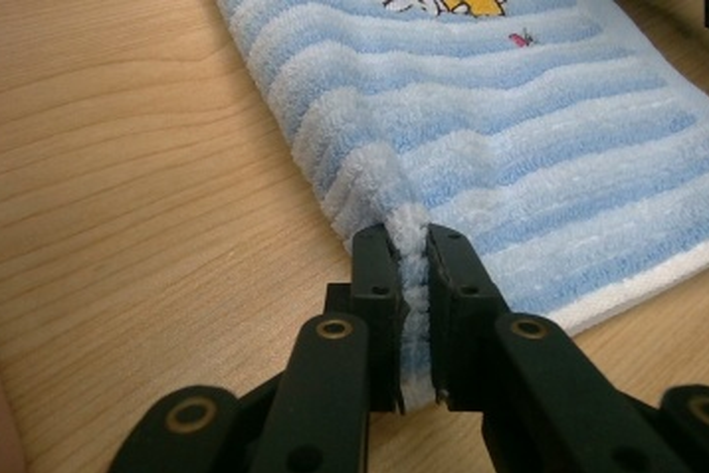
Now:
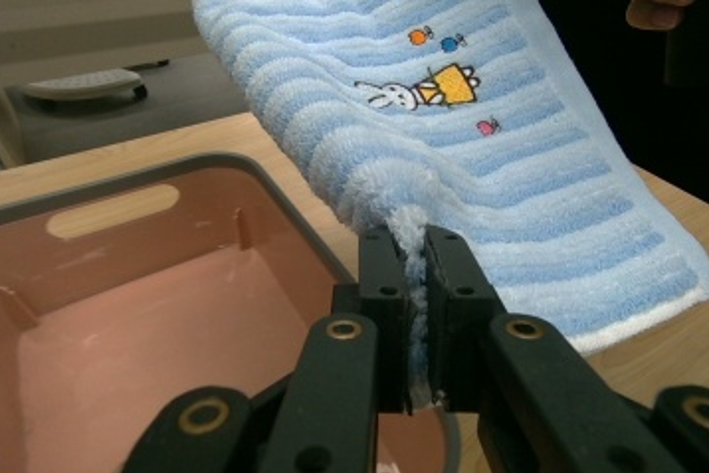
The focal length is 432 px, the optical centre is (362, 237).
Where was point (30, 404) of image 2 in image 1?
out of view
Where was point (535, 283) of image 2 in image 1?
moved
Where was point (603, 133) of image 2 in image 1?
moved
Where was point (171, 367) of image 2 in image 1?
out of view
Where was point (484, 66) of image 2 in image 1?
out of view
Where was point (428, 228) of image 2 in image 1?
moved
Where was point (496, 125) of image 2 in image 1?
moved
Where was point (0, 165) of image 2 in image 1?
out of view
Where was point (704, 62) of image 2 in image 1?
out of view
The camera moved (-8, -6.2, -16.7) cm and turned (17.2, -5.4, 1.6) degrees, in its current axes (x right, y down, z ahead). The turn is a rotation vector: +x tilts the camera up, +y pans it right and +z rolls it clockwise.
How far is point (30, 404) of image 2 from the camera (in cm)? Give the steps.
Match in image 1: out of view, so can't triangulate
Depth by eye ~ 26.0 cm
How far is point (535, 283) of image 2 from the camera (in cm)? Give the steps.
Match in image 1: it moved, so can't triangulate
Depth by eye ~ 14.6 cm
